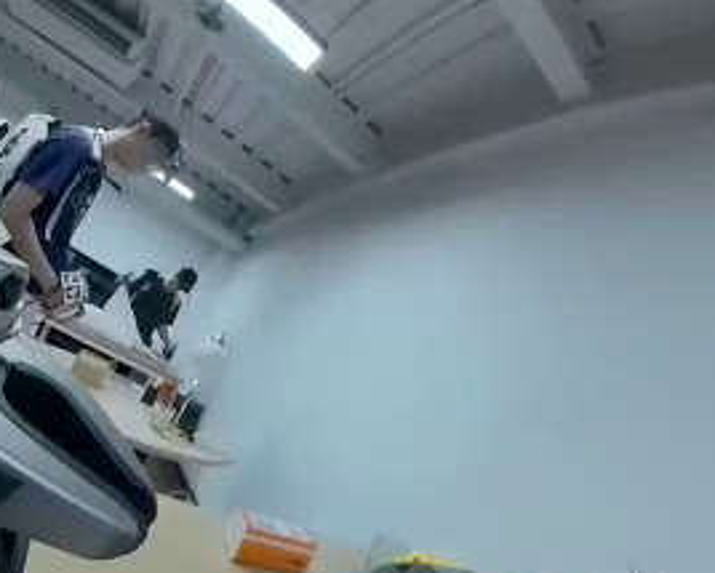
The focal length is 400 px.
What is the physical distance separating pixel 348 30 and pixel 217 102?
5.541 feet

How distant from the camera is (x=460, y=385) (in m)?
1.336

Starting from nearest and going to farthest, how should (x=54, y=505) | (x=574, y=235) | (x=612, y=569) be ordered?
1. (x=54, y=505)
2. (x=612, y=569)
3. (x=574, y=235)

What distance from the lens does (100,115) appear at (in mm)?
4042

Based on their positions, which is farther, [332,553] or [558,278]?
[558,278]

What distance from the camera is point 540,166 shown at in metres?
1.679

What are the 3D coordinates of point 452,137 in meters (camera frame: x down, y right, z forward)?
(-0.867, 0.520, 2.270)

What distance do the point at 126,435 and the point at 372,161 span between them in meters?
2.413

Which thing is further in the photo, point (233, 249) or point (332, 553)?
point (233, 249)

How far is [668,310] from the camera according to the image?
0.921 meters

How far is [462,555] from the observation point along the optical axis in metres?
0.957

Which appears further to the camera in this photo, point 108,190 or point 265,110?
point 108,190

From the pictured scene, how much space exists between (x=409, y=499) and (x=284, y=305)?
6.171 ft

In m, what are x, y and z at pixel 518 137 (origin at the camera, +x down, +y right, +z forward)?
(-0.746, 0.753, 1.854)

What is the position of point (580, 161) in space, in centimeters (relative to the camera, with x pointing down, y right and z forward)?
(-54.7, 88.8, 151.3)

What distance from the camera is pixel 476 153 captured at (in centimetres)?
207.3

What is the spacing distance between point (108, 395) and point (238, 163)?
3070mm

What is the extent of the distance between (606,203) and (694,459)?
3.079 ft

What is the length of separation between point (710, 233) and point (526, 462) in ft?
2.877

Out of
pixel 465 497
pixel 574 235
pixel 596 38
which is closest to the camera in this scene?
pixel 465 497

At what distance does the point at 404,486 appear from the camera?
1.262 meters

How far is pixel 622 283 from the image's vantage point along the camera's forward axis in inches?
42.40

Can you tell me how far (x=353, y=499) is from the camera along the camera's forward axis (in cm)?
140.3
